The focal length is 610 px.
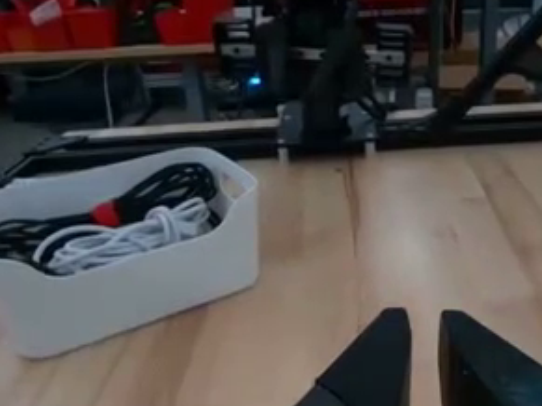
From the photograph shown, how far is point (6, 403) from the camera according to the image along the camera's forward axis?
0.391 meters

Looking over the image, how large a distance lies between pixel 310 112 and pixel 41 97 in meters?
2.566

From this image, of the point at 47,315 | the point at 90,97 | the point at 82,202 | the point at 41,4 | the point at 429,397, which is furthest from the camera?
the point at 90,97

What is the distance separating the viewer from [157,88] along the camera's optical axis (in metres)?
3.439

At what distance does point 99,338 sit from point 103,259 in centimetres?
5.4

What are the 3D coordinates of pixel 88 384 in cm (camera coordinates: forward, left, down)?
(39.7, 11.2, 11.5)

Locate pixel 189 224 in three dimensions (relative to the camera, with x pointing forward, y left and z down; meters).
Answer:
(0.507, 0.063, 0.018)

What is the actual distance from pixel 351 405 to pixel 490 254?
45.2cm

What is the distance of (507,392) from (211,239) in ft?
1.270

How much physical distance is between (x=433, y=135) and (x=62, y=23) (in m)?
1.723

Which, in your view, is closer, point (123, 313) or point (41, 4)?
point (123, 313)

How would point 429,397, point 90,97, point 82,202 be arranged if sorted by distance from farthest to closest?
point 90,97 → point 82,202 → point 429,397

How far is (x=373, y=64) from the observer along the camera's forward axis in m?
0.585

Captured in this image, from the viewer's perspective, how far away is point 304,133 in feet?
2.486

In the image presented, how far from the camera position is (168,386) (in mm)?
386

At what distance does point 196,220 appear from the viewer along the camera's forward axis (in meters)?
0.513

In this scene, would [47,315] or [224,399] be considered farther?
[47,315]

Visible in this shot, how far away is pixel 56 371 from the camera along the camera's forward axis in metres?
0.414

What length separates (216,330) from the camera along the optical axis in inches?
17.13

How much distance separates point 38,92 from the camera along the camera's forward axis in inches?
121.04

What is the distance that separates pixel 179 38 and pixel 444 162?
1.578 m

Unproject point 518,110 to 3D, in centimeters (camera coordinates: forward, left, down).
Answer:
(78.4, -33.6, -12.7)

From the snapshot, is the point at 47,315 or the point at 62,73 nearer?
the point at 47,315
